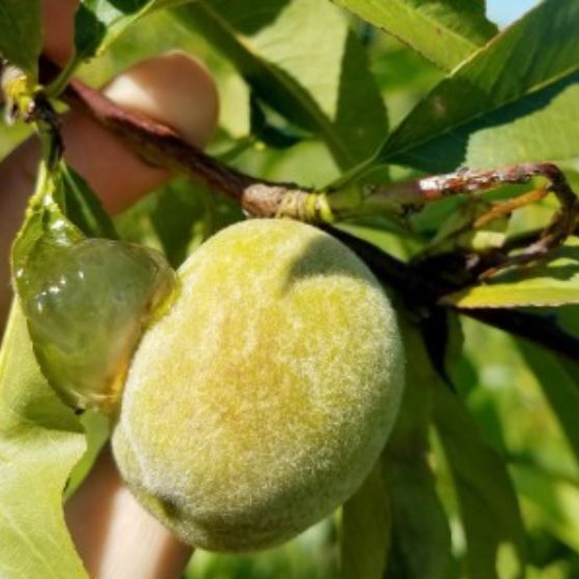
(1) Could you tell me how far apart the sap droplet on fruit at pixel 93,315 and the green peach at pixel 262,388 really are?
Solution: Approximately 2.9 centimetres.
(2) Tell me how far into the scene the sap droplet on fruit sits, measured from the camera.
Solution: Approximately 26.7 centimetres.
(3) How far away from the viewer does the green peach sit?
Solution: Approximately 25.6 centimetres.
